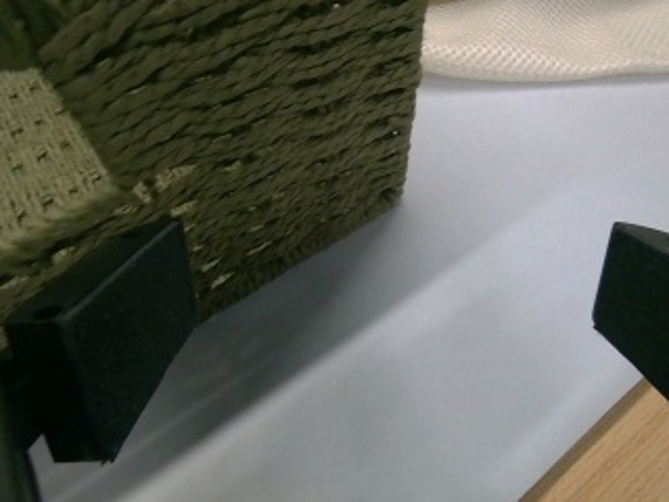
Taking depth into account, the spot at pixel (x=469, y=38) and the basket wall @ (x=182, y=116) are 171 millimetres apart.
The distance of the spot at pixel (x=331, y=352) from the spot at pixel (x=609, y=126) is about 165 millimetres.
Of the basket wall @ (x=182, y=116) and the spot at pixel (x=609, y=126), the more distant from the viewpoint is the spot at pixel (x=609, y=126).
